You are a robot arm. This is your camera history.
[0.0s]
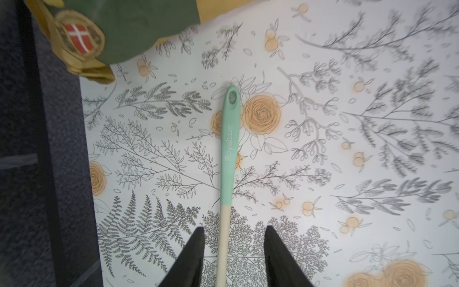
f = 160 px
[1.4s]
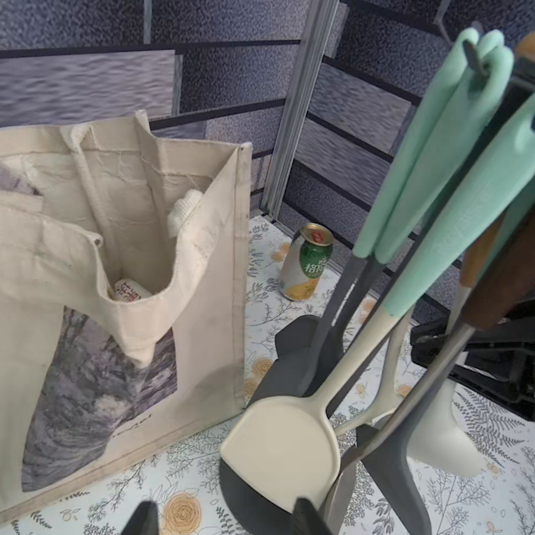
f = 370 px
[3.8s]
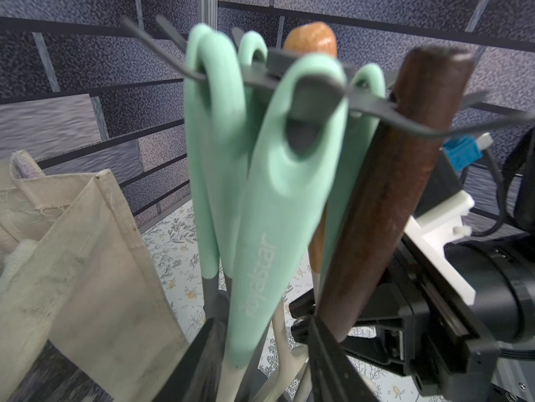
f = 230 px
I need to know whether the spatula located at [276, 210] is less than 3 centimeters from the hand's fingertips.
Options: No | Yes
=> No
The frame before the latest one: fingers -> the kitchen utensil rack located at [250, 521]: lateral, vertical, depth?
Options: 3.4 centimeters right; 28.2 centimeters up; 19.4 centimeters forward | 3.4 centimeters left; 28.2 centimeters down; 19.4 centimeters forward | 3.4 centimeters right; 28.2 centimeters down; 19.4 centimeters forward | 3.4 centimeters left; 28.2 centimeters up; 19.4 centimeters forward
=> 3.4 centimeters right; 28.2 centimeters down; 19.4 centimeters forward
